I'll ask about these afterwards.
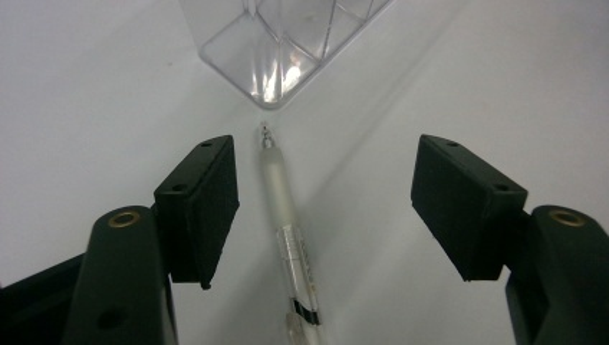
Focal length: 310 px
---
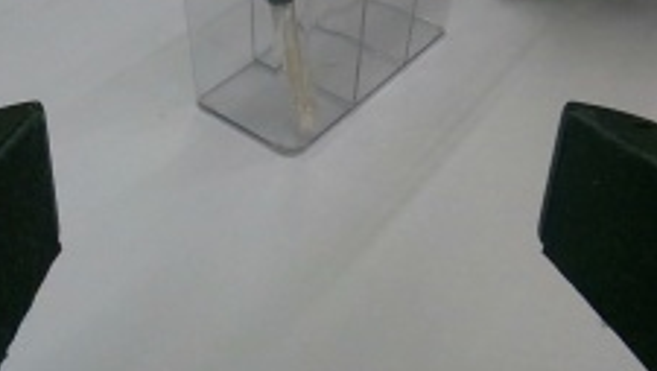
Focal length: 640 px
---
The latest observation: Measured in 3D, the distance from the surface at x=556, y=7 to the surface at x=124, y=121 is 237 mm.
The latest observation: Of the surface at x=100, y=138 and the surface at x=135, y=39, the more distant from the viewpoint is the surface at x=135, y=39.
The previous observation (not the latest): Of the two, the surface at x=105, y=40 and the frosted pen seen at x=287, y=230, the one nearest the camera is the frosted pen seen at x=287, y=230.
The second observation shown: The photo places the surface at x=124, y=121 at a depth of 274 mm.
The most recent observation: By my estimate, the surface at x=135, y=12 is 338 mm from the camera.
